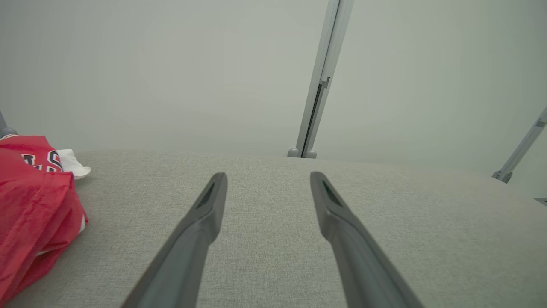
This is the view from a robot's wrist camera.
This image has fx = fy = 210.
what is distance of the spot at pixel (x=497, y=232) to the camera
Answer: 332 mm
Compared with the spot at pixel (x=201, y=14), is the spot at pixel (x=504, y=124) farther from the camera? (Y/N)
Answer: Y
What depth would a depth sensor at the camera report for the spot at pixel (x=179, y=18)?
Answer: 557 mm
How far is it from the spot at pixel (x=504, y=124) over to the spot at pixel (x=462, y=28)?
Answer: 511 mm
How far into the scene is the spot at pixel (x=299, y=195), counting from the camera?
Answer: 332 mm
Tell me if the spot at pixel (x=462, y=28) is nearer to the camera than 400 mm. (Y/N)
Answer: N
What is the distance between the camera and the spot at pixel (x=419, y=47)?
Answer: 662 mm
